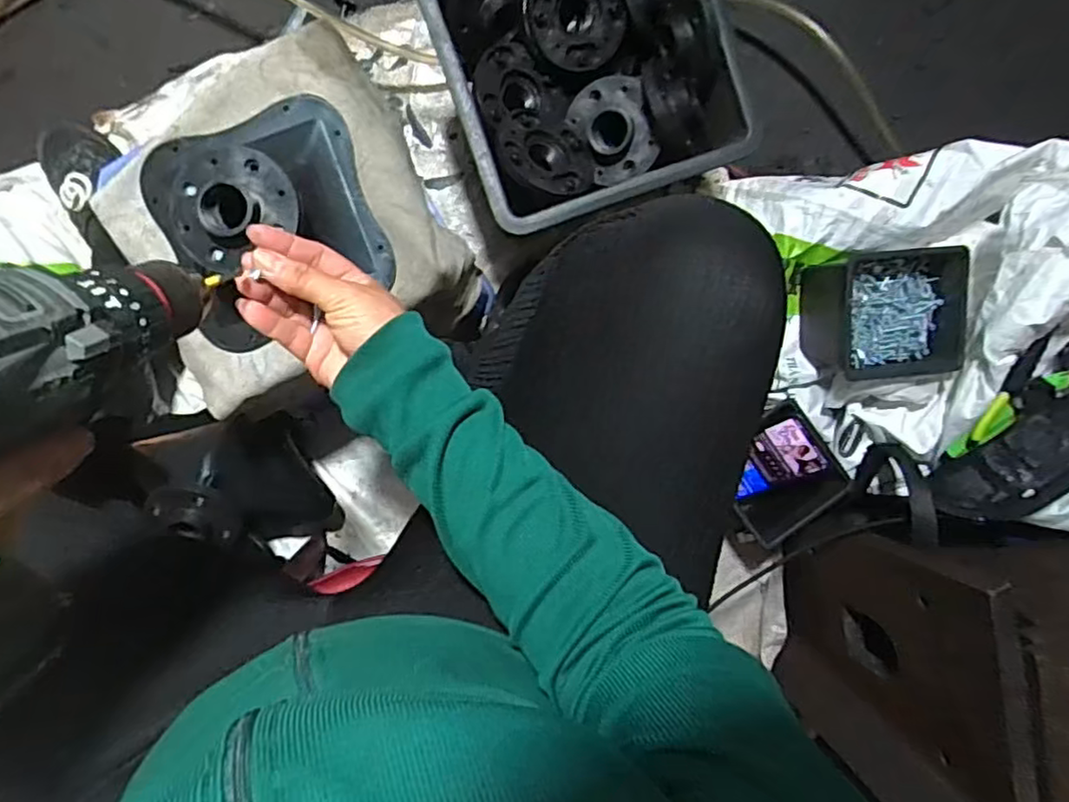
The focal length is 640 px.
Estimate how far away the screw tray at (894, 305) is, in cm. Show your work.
Endpoints: (799, 313), (966, 313)
True size ≈ 18.6 cm
Size in the image = 966 - 799 = 167 px
Distance from the camera = focal length · true size / size in the image = 640 · 18.6 / 167 = 71.3 cm
